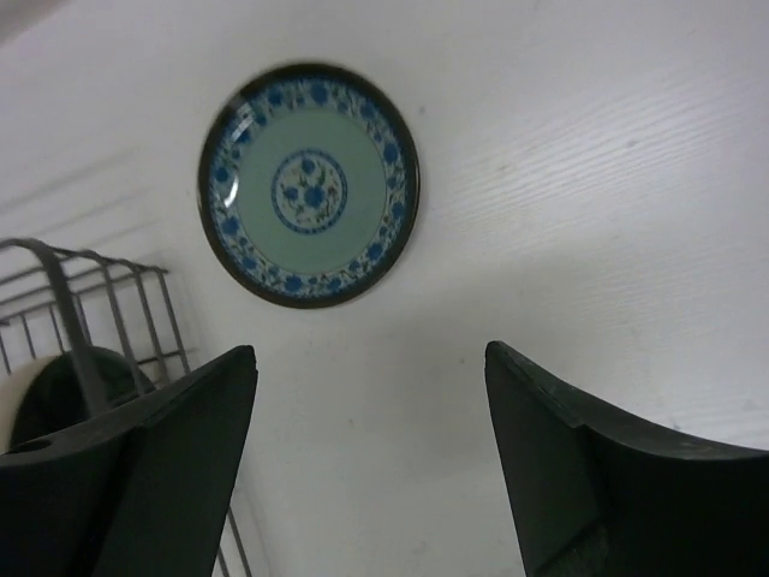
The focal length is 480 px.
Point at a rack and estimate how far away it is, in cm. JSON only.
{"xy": [33, 295], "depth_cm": 39.3}
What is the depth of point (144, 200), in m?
0.348
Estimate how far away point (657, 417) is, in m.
0.265
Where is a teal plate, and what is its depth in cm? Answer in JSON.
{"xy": [308, 174], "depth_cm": 30.5}
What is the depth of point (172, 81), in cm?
32.9
